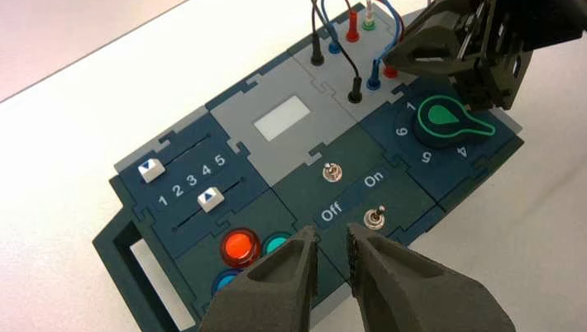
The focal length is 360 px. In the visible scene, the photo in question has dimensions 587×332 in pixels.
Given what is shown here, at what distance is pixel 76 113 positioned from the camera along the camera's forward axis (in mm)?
447

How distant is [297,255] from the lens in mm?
105

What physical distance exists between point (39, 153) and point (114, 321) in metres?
0.223

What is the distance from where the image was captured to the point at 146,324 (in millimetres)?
288

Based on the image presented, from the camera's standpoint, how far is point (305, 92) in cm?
35.6

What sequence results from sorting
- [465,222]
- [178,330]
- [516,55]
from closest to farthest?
[516,55] → [178,330] → [465,222]

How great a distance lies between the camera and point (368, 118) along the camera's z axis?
0.338 m

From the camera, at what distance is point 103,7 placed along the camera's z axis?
0.483m

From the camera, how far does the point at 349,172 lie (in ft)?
1.049

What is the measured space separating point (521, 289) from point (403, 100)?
0.223 meters

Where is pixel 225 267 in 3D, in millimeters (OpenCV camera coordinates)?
(-56, 85, 298)

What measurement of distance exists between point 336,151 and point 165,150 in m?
0.161

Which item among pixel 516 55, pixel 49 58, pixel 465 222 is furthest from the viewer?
pixel 49 58

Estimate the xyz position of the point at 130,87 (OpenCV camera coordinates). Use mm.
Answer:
(-201, -97, 454)

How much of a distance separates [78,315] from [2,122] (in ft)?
0.874

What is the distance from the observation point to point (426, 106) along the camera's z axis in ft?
1.027

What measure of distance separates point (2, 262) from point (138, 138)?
19.0cm

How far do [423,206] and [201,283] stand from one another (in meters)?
0.197

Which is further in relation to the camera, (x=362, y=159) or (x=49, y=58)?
(x=49, y=58)

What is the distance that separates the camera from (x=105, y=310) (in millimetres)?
355

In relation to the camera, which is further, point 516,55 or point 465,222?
point 465,222

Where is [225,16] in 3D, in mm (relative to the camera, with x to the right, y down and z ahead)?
(-90, -199, 486)

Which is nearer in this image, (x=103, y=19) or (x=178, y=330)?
(x=178, y=330)
